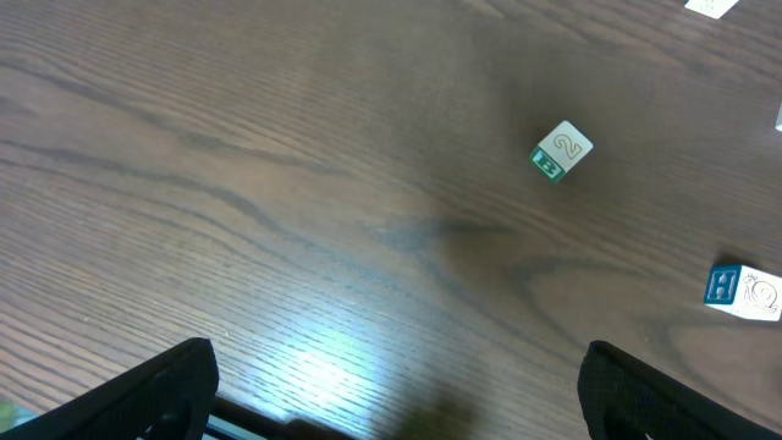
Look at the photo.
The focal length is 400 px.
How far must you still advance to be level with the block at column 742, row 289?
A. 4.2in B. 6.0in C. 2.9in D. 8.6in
B
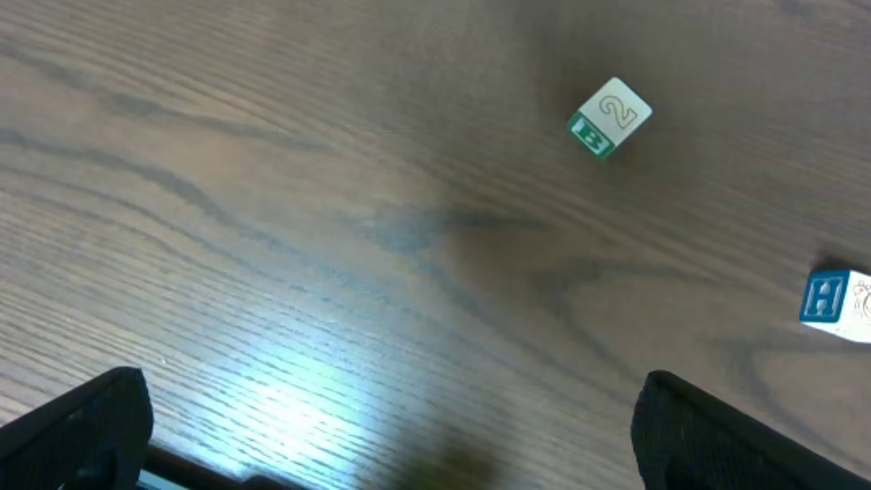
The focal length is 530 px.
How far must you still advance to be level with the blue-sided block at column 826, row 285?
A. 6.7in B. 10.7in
A
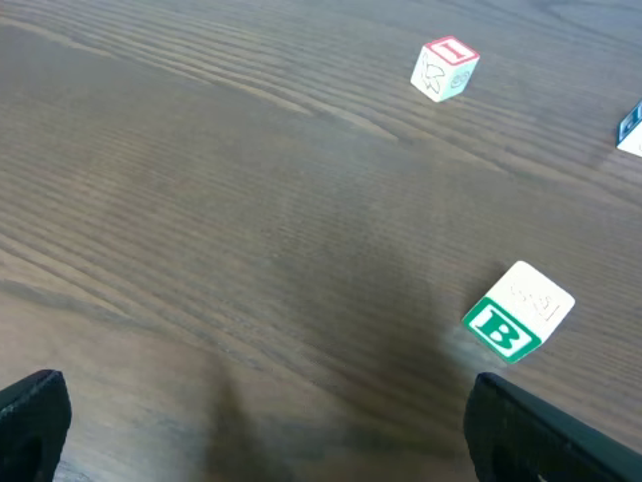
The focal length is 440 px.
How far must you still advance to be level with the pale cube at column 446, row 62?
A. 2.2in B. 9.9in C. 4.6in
B
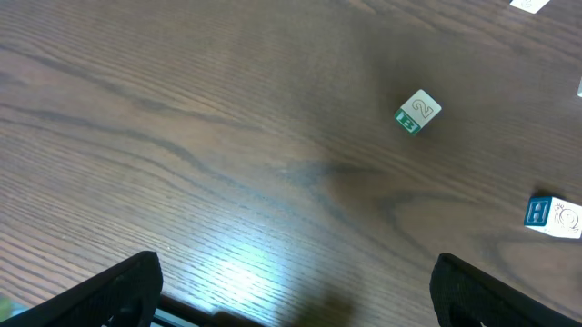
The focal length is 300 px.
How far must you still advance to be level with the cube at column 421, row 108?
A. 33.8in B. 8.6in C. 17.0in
B
